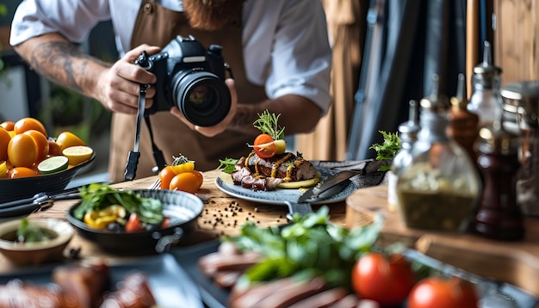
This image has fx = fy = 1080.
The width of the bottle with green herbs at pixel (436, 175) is ten centimetres.
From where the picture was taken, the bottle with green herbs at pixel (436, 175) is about one hundred thirty-four centimetres away.
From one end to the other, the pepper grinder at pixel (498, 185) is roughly fifteen centimetres.
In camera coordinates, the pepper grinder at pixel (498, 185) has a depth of one hundred thirty-five centimetres.
